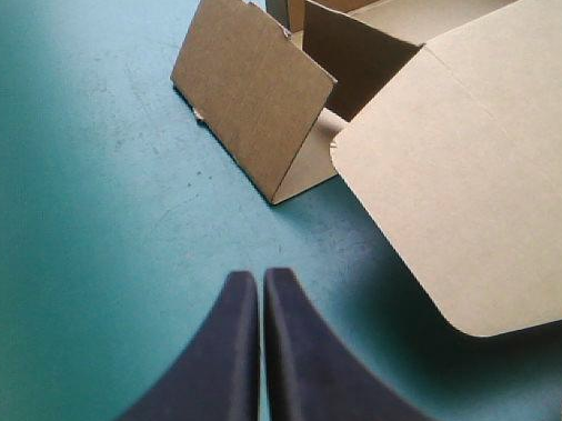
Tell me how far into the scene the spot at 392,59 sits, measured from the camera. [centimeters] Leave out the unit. 37
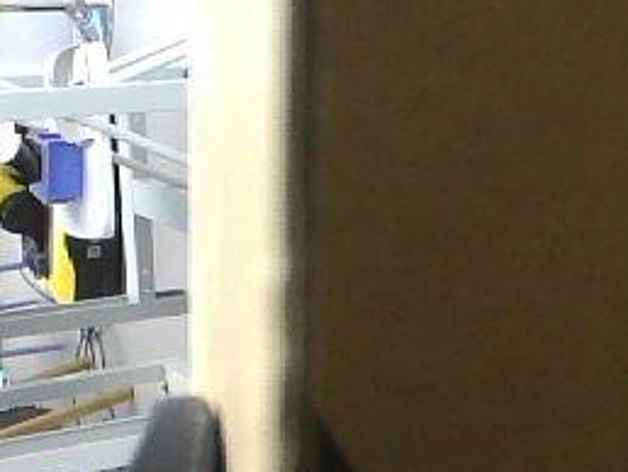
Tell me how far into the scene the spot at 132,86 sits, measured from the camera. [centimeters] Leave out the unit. 195
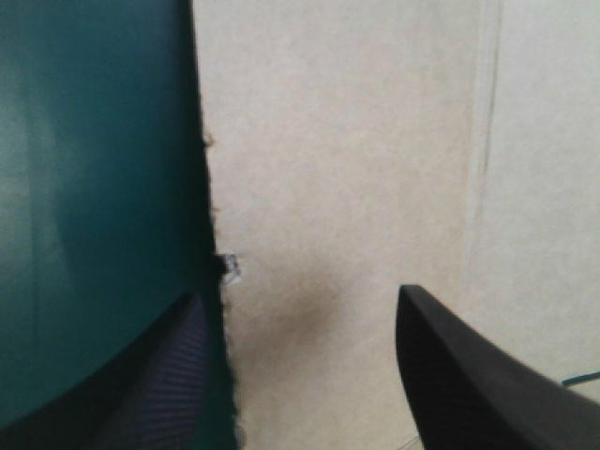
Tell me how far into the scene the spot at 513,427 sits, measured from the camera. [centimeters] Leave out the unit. 6
